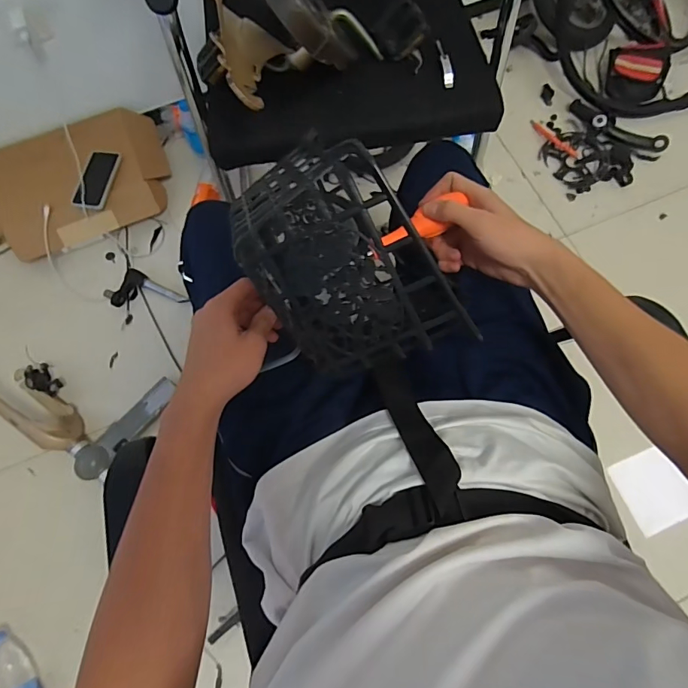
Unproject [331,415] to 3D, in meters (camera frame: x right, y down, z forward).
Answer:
(-0.013, 0.073, 0.460)

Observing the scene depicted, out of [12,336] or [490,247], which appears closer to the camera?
[490,247]

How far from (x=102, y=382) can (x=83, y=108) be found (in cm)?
67.5

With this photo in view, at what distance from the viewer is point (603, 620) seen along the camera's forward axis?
9.41 inches

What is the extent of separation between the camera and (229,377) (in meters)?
0.39

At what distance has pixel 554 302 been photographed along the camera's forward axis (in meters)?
0.41

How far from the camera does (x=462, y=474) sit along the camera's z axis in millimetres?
360

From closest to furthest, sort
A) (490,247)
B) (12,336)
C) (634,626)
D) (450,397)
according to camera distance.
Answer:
(634,626) < (490,247) < (450,397) < (12,336)

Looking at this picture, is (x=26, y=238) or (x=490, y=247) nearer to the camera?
(x=490, y=247)

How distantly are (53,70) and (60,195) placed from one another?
27.6 centimetres

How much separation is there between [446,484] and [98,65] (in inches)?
51.60

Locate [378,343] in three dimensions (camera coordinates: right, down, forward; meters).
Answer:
(0.030, -0.001, 0.382)

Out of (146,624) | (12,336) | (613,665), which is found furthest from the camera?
(12,336)

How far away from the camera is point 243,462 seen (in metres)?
0.47

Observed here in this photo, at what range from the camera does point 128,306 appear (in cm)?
110.6

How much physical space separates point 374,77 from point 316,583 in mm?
736

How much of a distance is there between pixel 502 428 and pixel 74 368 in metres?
1.02

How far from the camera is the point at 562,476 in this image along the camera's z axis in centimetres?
37.4

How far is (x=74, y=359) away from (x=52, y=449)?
21.2 cm

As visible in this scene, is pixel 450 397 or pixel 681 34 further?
pixel 681 34

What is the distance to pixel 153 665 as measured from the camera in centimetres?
29.0

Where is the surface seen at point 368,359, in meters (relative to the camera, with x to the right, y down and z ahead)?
(0.021, 0.014, 0.389)

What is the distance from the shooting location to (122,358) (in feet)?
3.56
